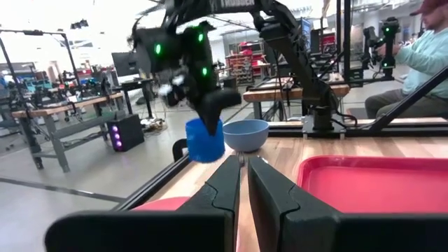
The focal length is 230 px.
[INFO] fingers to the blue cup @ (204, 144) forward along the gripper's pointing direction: 367 millimeters.
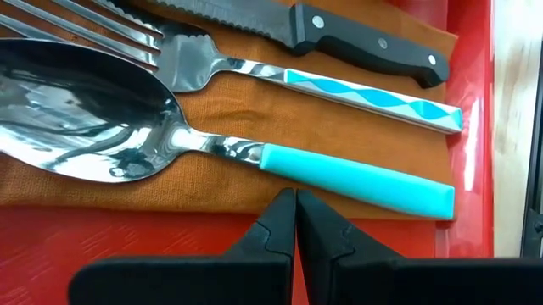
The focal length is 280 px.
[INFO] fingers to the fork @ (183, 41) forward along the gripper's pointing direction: 13 millimeters.
